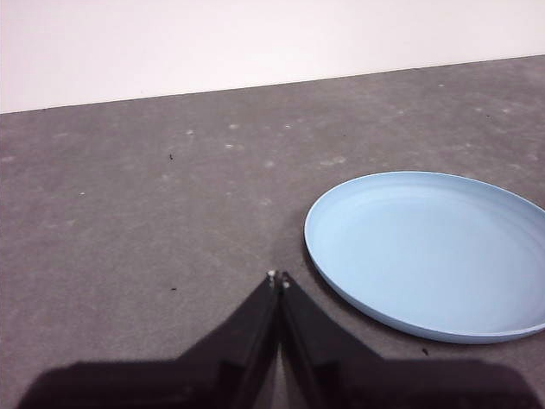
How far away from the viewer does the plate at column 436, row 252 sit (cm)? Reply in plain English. The plate at column 436, row 252 sits about 31.3 cm away.
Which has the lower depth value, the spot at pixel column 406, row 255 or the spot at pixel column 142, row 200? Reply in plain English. Should be the spot at pixel column 406, row 255.
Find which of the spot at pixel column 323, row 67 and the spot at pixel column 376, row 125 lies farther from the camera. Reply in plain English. That would be the spot at pixel column 323, row 67.
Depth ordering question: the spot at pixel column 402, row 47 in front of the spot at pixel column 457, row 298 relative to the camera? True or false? False.
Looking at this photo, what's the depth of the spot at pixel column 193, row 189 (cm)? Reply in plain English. Roughly 42.8 cm from the viewpoint.
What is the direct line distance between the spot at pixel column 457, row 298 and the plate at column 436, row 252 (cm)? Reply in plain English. Best guess: 4.9 cm.
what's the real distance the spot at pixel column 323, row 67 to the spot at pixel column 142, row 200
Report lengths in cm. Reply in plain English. That's roughly 51.8 cm.
